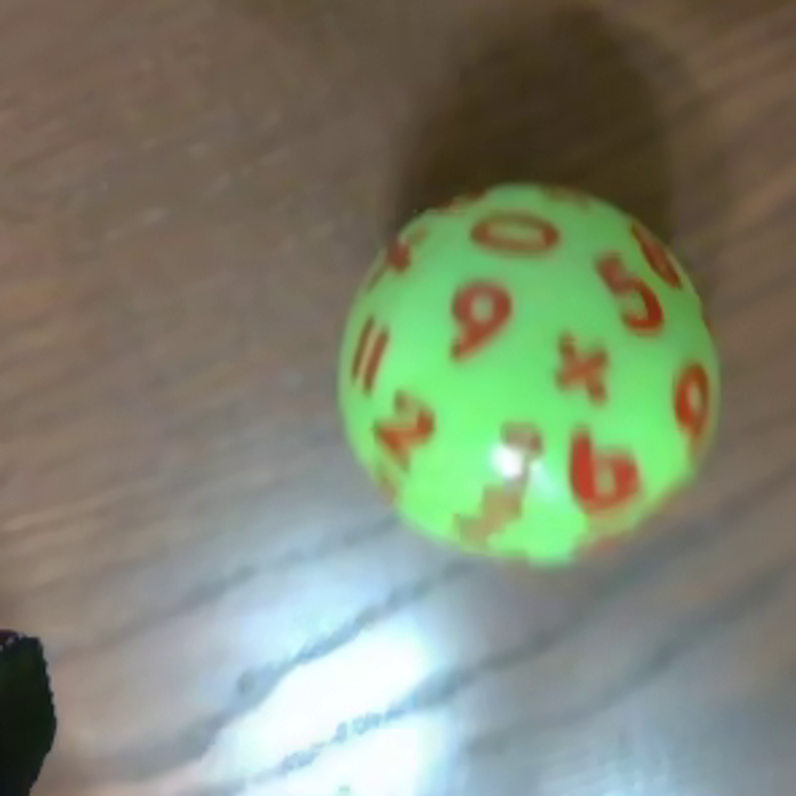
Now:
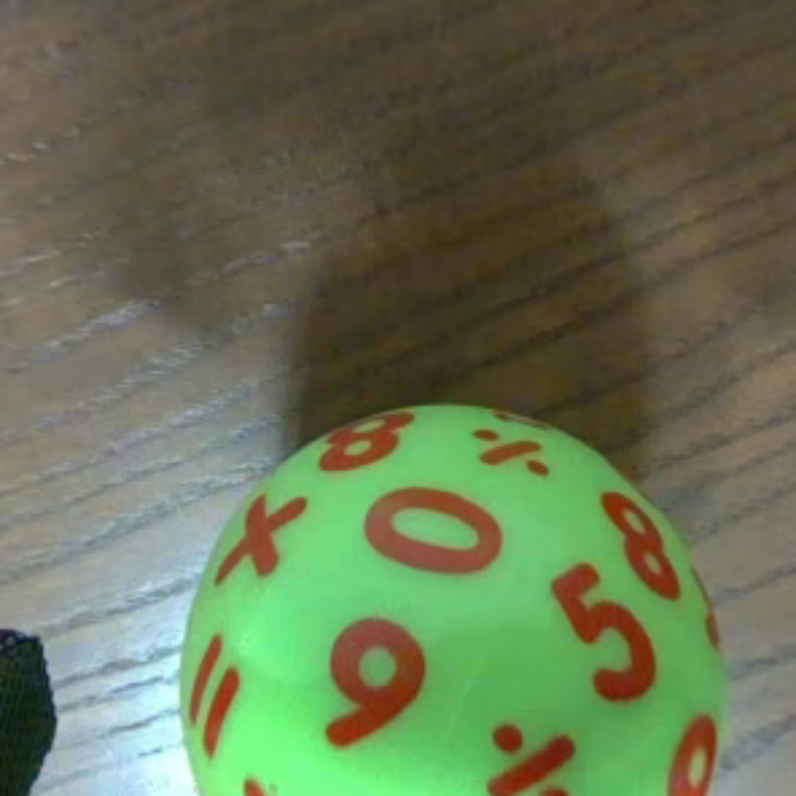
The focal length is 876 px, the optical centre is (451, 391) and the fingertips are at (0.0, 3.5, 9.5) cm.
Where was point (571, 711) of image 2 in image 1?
[606, 334]
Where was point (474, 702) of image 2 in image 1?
[544, 326]
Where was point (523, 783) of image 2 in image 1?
[576, 375]
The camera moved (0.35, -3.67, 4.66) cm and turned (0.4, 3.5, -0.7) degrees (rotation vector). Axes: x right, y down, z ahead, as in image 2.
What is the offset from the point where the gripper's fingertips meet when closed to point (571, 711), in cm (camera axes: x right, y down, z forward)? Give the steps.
In image 1: (606, 334)
Lens distortion: small
With the camera's turn undone = (606, 334) rotated by (-0.4, -3.5, 0.7) degrees = (552, 342)
Disparity in y = 342 - 711 = -369 px
Pixels from centre = 342 - 391 = -49 px
Depth = (focal length · move down - pixels from centre · move ahead) / disparity = (876 · (-3.67) - (-49) · 4.66) / (-369) = (-3214.92 - (-228.34)) / (-369) = -2986.58 / (-369) = 8.1 cm
Right of the camera = (x - centre x) · depth / focal length = (571 - 451) · 8.1 / 876 = 1.1 cm
Down from the camera = (y - centre y) · depth / focal length = (711 - 391) · 8.1 / 876 = 3.0 cm
From the fingertips = (right, down, depth) - fingertips = (1.1, 3.0, 8.1) - (0.0, 3.5, 9.5) = (1.1, -0.5, -1.4) cm
Would closing now pinch that exact spot? maybe
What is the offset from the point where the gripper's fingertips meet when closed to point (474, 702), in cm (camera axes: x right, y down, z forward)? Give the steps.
In image 1: (544, 326)
Lens distortion: small
With the camera's turn undone = (544, 326) rotated by (-0.4, -3.5, 0.7) degrees = (491, 333)
Disparity in y = 333 - 702 = -369 px
Pixels from centre = 333 - 391 = -58 px
Depth = (focal length · move down - pixels from centre · move ahead) / disparity = (876 · (-3.67) - (-58) · 4.66) / (-369) = (-3214.92 - (-270.28)) / (-369) = -2944.64 / (-369) = 8.0 cm
Right of the camera = (x - centre x) · depth / focal length = (474 - 451) · 8.0 / 876 = 0.2 cm
Down from the camera = (y - centre y) · depth / focal length = (702 - 391) · 8.0 / 876 = 2.8 cm
From the fingertips = (right, down, depth) - fingertips = (0.2, 2.8, 8.0) - (0.0, 3.5, 9.5) = (0.2, -0.7, -1.5) cm
Would closing now pinch that exact spot? maybe
